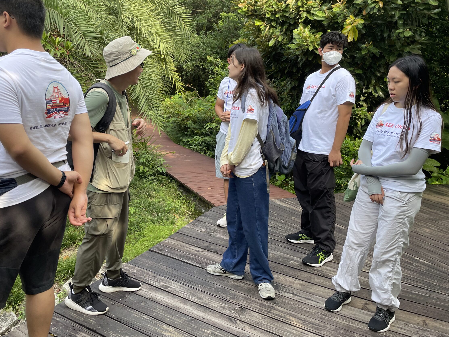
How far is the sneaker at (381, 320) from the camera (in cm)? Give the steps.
Opposite edges: (383, 308), (376, 331)
Real size across the line of sight ≈ 15.2 cm
Size in the image = √((383 - 376)² + (331 - 308)²) = 24 px
Focal length ≈ 390 px
Depth = focal length · real size / size in the image = 390 · 15.2 / 24 = 247.0 cm
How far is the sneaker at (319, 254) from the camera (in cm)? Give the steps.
Opposite edges: (302, 262), (332, 255)
Real size across the line of sight ≈ 25.7 cm
Size in the image = √((332 - 302)² + (262 - 255)²) = 31 px
Depth = focal length · real size / size in the image = 390 · 25.7 / 31 = 323.3 cm
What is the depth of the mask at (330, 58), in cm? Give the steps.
Opposite edges: (322, 57), (341, 57)
Real size across the line of sight ≈ 14.1 cm
Size in the image = 341 - 322 = 19 px
Depth = focal length · real size / size in the image = 390 · 14.1 / 19 = 289.4 cm
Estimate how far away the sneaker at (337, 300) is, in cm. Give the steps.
Opposite edges: (328, 310), (348, 292)
Real size across the line of sight ≈ 18.3 cm
Size in the image = √((348 - 328)² + (310 - 292)²) = 27 px
Depth = focal length · real size / size in the image = 390 · 18.3 / 27 = 264.3 cm
